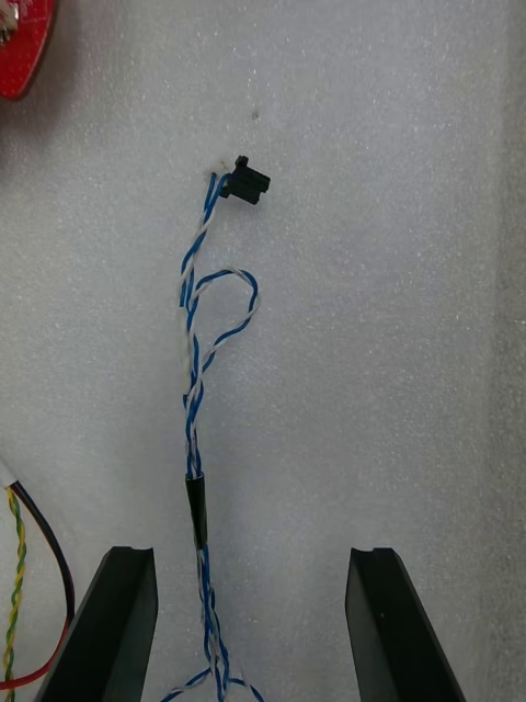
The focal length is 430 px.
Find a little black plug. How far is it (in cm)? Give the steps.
Position in the image: (247, 183)
Endpoints: (229, 174), (263, 192)
Apparent size = √((263 - 229)² + (192 - 174)²) = 38 px
Physical size ≈ 1.0 cm
Distance = focal length · physical size / apparent size = 430 · 1.0 / 38 = 11.3 cm
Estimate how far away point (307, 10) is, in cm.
11.5
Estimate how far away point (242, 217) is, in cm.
12.0
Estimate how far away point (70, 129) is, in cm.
12.0
